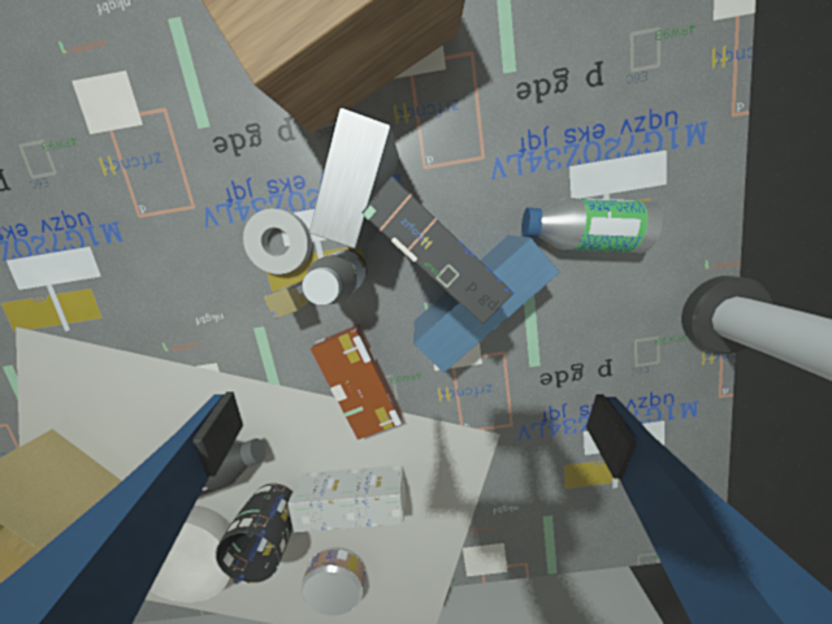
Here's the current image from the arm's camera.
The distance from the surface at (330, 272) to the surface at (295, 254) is 4.5 inches.
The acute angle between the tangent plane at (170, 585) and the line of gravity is 13 deg.
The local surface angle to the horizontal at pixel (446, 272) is 0 deg.
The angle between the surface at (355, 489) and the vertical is 0 deg.
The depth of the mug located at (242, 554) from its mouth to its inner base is 3.2 inches.
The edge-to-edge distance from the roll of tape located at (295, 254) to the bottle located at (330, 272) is 0.9 inches.
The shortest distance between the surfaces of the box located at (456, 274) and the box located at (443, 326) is 0.3 inches.
